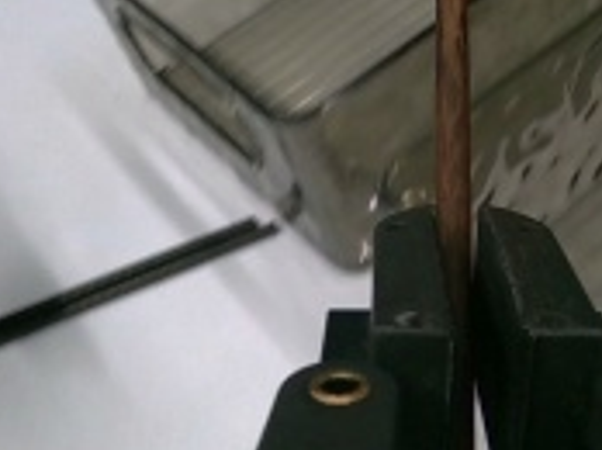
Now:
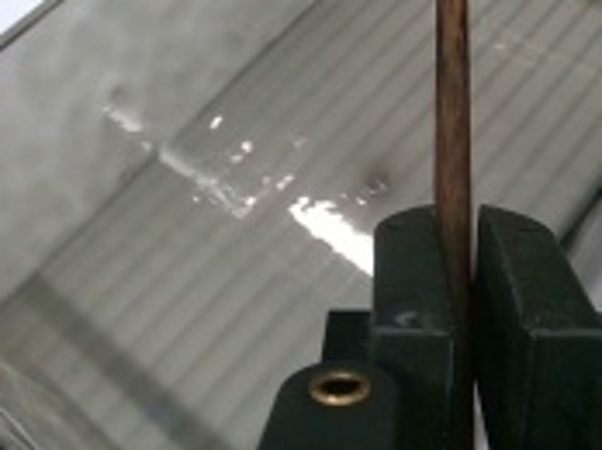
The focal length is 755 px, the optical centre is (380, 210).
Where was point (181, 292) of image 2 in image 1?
[312, 56]
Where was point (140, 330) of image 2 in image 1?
[280, 76]
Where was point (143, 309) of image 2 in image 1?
[284, 65]
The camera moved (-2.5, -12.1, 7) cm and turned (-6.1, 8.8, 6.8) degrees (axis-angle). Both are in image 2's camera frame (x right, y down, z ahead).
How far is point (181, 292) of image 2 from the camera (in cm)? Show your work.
In image 1: (312, 56)
Lens distortion: small
Corrected for the turn = (312, 56) rotated by (6.1, -8.8, -6.8) degrees = (165, -19)
Shift in y = -19 - 292 = -311 px
Pixels from centre = -19 - 210 = -229 px
Depth = (focal length * move down - pixels from centre * move ahead) / shift = (755 * (-12.1) - (-229) * 7) / (-311) = (-9135.5 - (-1603)) / (-311) = -7532.5 / (-311) = 24.2 cm
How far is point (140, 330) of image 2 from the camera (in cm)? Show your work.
In image 1: (280, 76)
Lens distortion: small
Corrected for the turn = (280, 76) rotated by (6.1, -8.8, -6.8) degrees = (133, 6)
Shift in y = 6 - 330 = -324 px
Pixels from centre = 6 - 210 = -204 px
Depth = (focal length * move down - pixels from centre * move ahead) / shift = (755 * (-12.1) - (-204) * 7) / (-324) = (-9135.5 - (-1428)) / (-324) = -7707.5 / (-324) = 23.8 cm
